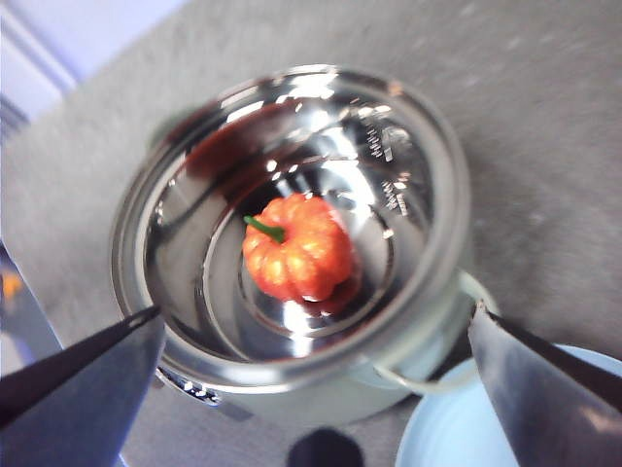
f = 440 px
The distance from the fingertips to the pumpkin seen at (298, 248) is 6.4 inches.
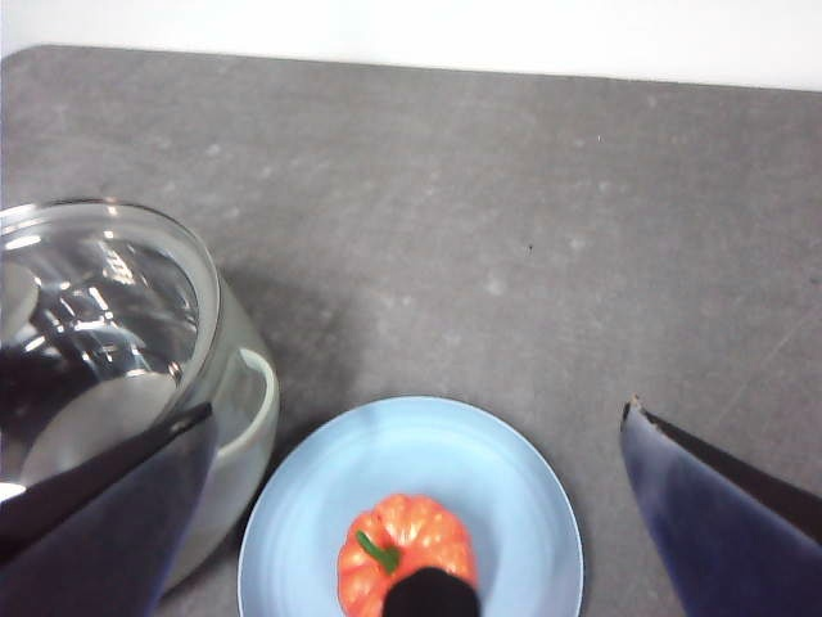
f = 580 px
The distance from the fingertips to the pumpkin seen at (407, 548) is 8.0 inches.
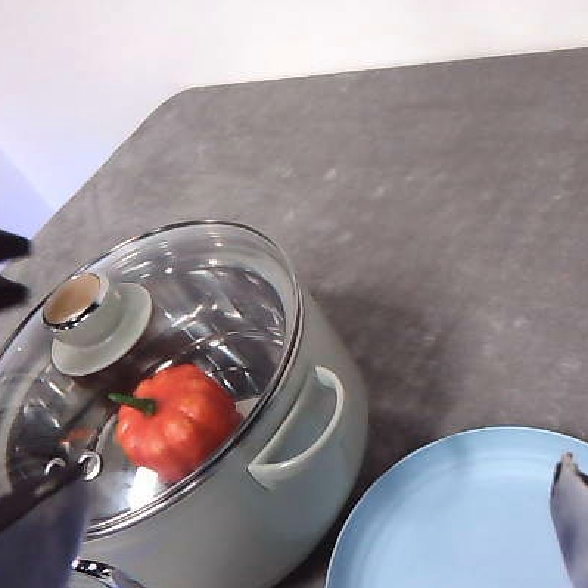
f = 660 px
The distance from the fingertips to the pumpkin seen at (176, 419) is 12.0 inches.
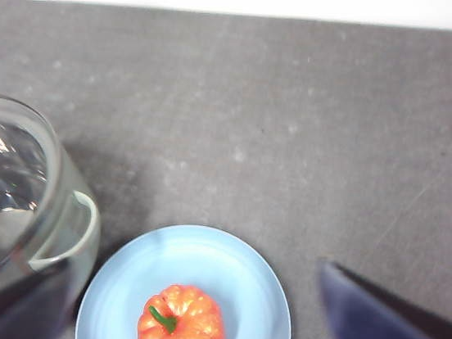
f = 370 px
The distance from the fingertips to the pumpkin seen at (182, 328) is 7.7 inches.
